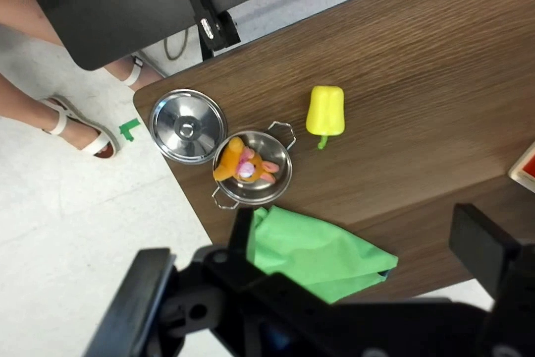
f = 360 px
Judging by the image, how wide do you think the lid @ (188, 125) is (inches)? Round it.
4 in

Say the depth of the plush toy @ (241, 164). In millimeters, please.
442 mm

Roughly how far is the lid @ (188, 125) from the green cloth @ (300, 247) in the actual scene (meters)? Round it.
0.23 m

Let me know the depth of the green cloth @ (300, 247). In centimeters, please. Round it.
53 cm

